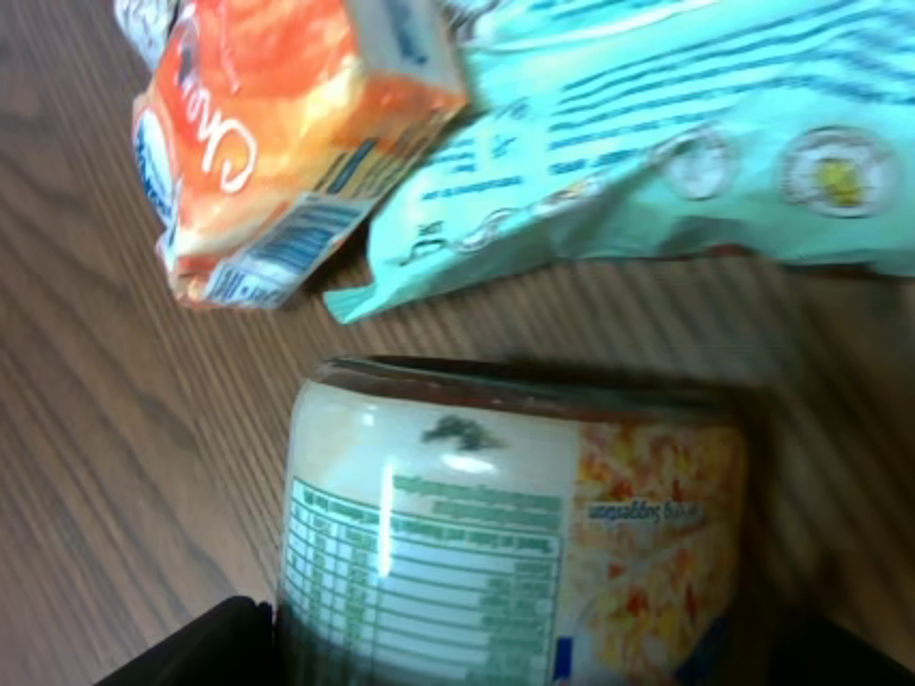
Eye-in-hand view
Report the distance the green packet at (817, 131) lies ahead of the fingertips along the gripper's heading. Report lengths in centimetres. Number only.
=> 1.8
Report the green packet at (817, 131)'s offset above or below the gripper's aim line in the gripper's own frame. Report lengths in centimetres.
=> 6.4 up
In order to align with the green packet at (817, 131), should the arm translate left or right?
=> right
